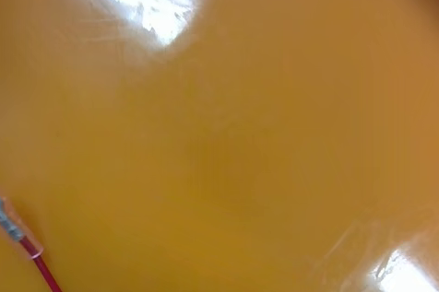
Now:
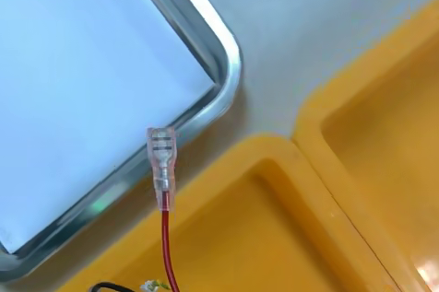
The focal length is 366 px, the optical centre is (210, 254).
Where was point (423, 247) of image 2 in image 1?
out of view
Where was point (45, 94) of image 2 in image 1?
out of view
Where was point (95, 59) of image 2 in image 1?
out of view
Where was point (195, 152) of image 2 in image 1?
out of view
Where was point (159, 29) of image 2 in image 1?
out of view
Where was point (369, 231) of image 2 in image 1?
out of view
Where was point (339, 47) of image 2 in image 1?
out of view
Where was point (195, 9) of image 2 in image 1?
out of view
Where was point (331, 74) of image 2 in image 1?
out of view
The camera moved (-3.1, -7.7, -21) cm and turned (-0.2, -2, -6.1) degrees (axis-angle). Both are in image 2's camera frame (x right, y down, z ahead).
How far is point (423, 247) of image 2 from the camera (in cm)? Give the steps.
In image 1: out of view, so can't triangulate
Estimated depth ≈ 28.5 cm
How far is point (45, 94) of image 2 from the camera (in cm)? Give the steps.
In image 1: out of view, so can't triangulate
Estimated depth ≈ 27.7 cm
